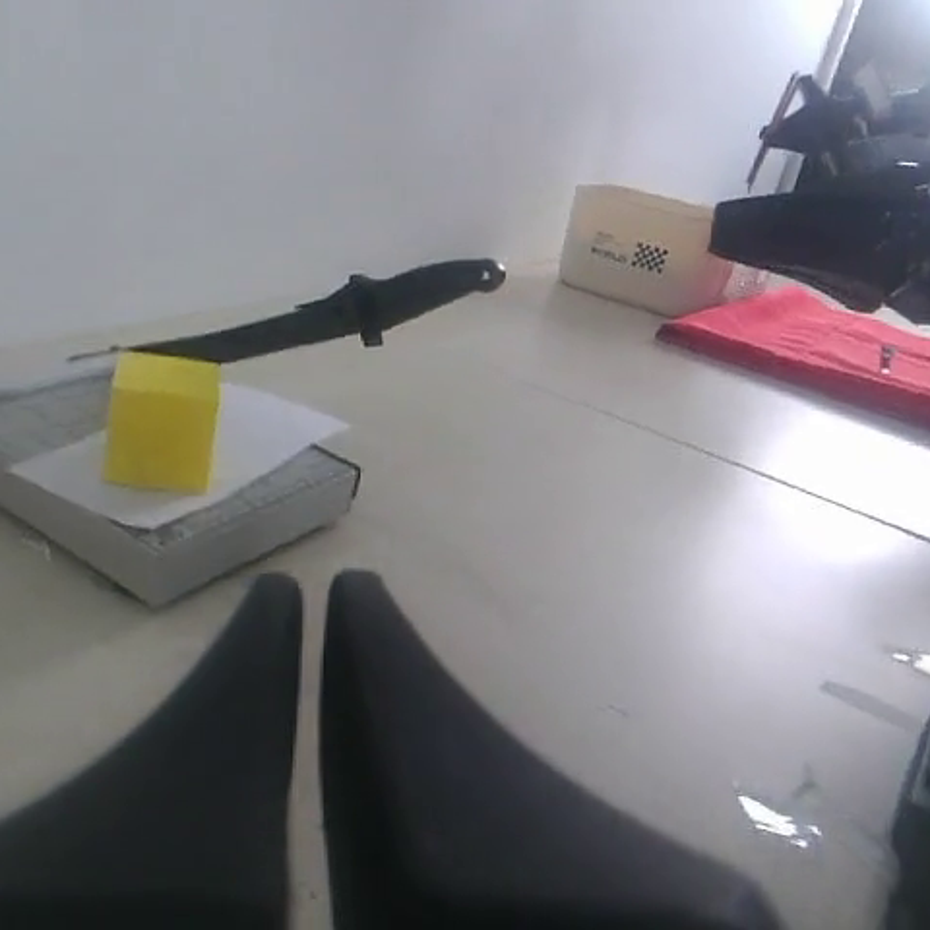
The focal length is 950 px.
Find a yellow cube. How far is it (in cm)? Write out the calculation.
Pixel: (163, 398)
Opposite edges: (155, 486), (169, 357)
Apparent size = sqrt((169 - 155)^2 + (486 - 357)^2) = 130 px
Real size ≈ 8.0 cm
Distance = focal length * real size / apparent size = 950 * 8.0 / 130 = 58.5 cm
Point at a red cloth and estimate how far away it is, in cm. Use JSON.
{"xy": [783, 334], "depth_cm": 133.6}
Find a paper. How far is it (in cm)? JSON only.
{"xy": [266, 431], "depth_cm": 66.0}
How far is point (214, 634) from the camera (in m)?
0.503
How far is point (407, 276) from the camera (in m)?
0.604
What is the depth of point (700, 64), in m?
1.827
